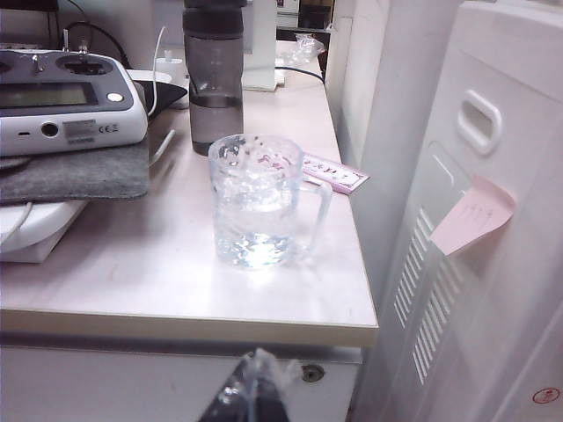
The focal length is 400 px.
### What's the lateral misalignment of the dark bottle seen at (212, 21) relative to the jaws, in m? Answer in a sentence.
The left/right displacement of the dark bottle seen at (212, 21) relative to the tool tip is 0.080 meters to the left.

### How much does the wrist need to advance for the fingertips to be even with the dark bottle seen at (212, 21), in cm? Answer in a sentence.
The remaining forward travel before the fingers are even with the dark bottle seen at (212, 21) is 43.0 centimeters.

